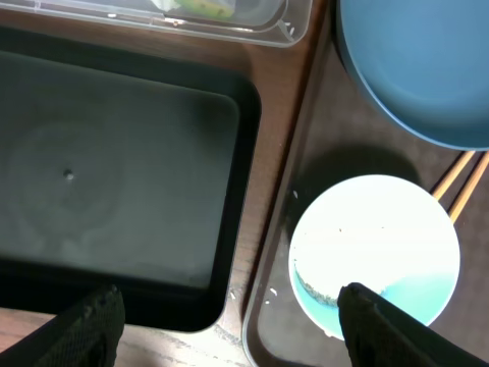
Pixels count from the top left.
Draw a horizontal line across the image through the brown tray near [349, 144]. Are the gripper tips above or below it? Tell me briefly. The gripper tips appear below the brown tray near [349, 144] in the image.
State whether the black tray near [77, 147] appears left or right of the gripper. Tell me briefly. I'm going with left.
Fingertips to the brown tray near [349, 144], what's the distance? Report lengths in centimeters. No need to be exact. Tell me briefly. I estimate 22 centimetres.
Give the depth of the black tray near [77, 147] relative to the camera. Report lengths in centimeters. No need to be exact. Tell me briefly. Somewhere near 26 centimetres.
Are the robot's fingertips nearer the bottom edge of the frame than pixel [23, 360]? No.
